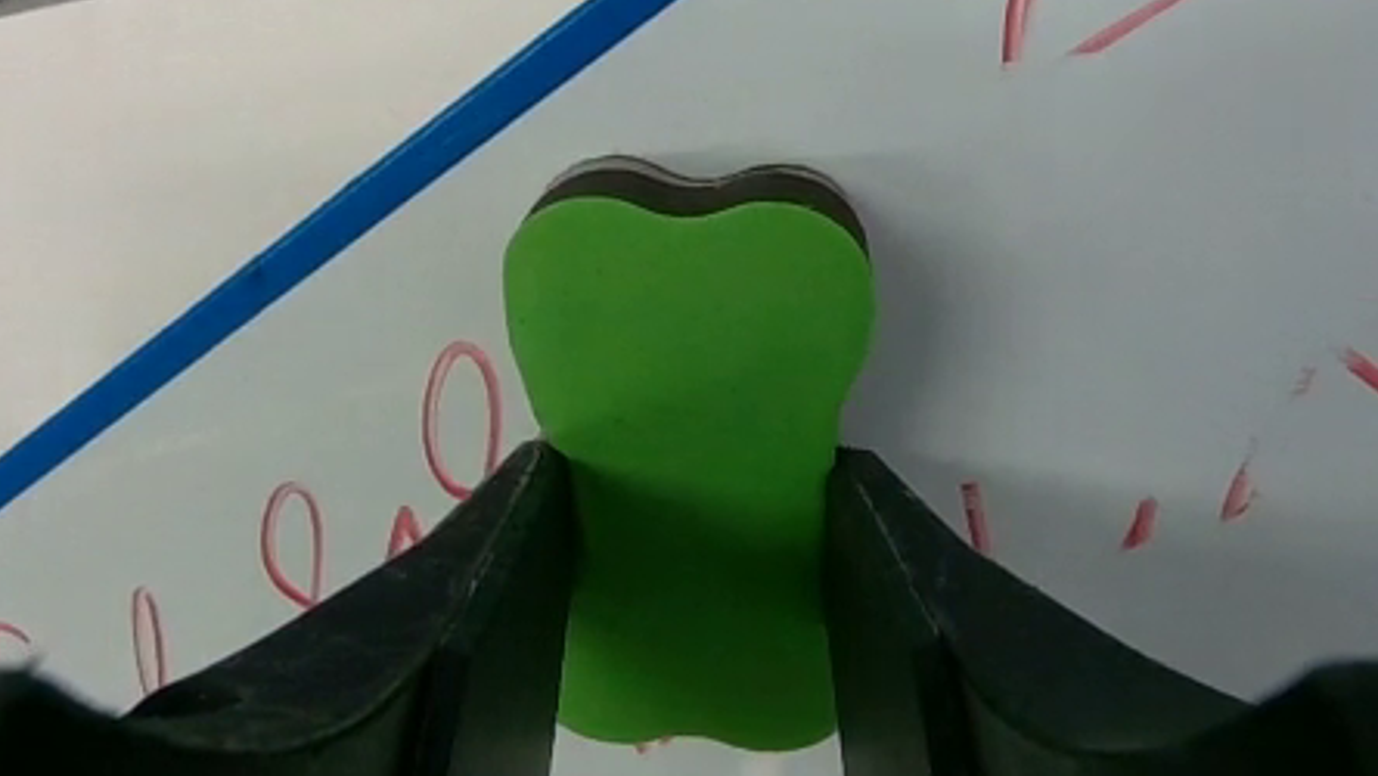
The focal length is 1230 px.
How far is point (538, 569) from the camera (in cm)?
11.7
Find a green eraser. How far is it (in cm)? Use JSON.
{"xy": [690, 457], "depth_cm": 13.6}
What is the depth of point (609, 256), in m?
0.129
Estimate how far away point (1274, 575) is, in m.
0.151
